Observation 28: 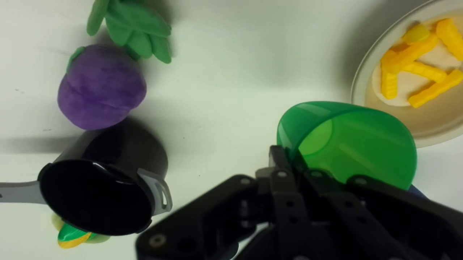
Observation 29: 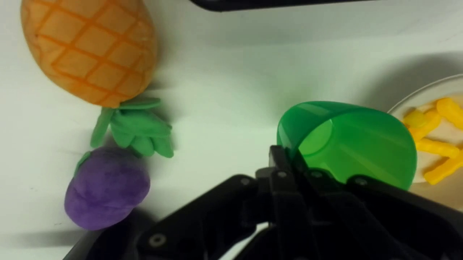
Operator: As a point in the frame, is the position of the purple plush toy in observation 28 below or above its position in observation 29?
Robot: Above
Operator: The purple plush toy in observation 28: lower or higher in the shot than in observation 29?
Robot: Higher
